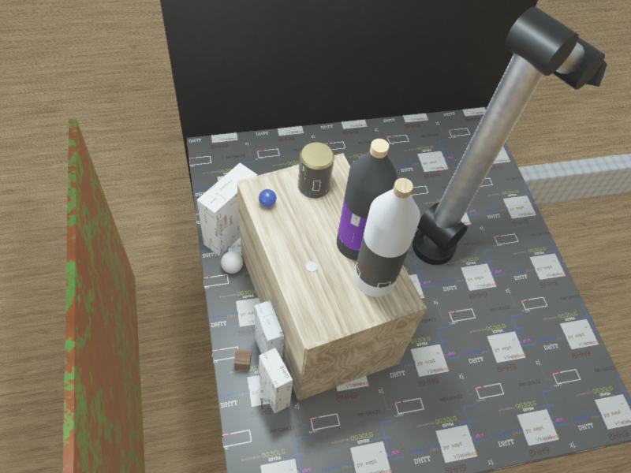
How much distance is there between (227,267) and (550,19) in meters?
0.917

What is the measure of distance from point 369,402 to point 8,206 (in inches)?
76.55

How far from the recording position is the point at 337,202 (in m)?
1.343

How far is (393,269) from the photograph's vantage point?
1.133 m

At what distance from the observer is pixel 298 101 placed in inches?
70.15

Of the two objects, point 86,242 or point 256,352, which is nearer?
point 256,352

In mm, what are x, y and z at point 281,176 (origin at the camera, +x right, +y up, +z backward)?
(-76, 137, -1372)

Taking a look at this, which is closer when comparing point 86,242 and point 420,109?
point 86,242

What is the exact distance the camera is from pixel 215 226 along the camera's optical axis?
1.482 m

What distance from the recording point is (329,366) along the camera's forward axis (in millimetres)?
1281

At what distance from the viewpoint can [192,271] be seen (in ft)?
8.171

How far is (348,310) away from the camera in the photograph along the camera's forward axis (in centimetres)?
119.9

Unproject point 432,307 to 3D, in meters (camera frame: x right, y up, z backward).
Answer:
(0.303, -0.185, -1.561)

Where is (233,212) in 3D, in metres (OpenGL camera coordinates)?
(-0.206, 0.060, -1.511)

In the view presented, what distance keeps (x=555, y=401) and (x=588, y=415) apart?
0.078m

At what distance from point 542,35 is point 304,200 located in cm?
57.5

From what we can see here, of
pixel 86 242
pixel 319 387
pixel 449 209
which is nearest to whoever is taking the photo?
pixel 319 387

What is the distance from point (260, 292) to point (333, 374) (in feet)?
0.920

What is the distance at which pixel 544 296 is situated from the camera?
1.603 metres

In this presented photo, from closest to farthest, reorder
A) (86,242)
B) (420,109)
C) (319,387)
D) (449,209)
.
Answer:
1. (319,387)
2. (449,209)
3. (86,242)
4. (420,109)

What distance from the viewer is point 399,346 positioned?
135.7 centimetres

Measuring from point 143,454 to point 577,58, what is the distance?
5.894 feet
